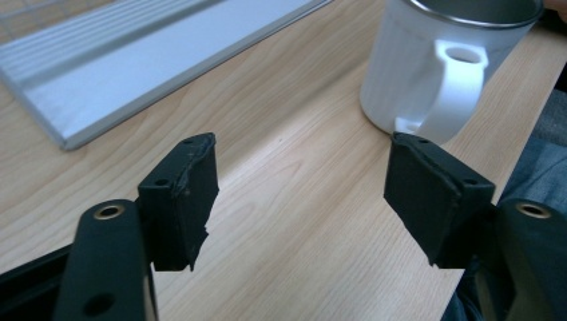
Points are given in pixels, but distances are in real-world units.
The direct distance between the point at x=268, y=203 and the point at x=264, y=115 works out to 8.3cm.
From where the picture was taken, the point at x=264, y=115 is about 24.6cm away.
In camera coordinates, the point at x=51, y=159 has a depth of 21.4cm.
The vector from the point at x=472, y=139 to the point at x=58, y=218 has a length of 31.4cm.
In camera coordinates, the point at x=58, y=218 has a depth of 19.0cm.
